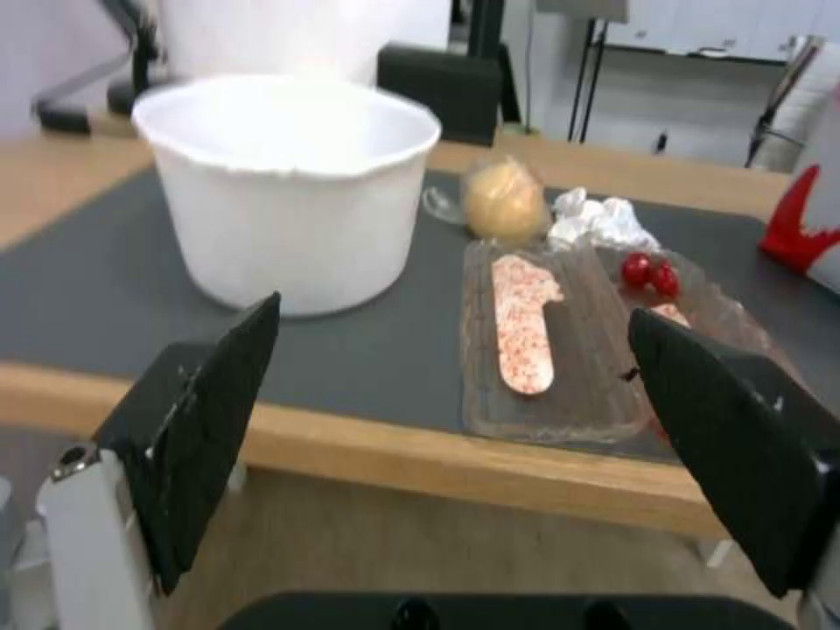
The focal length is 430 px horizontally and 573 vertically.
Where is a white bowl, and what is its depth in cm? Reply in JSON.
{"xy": [246, 180], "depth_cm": 24.4}
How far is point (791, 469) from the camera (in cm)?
7.2
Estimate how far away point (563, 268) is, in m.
0.379
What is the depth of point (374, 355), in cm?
28.8
